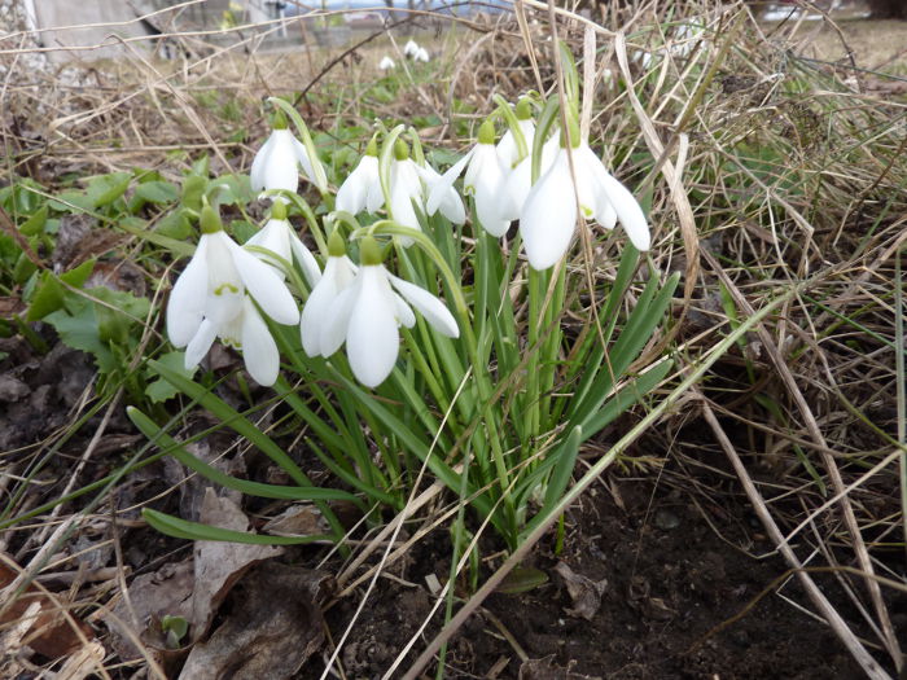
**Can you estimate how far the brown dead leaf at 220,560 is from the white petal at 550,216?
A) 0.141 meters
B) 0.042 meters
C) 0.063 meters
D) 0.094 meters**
A)

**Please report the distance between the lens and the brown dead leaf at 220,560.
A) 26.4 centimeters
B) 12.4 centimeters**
A)

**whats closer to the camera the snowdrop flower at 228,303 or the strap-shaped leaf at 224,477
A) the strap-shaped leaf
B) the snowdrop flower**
B)

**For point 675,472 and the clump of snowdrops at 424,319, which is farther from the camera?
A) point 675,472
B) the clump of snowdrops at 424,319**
A)

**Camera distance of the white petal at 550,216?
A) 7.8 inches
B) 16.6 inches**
A)

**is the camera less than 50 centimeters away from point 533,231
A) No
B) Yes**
B)

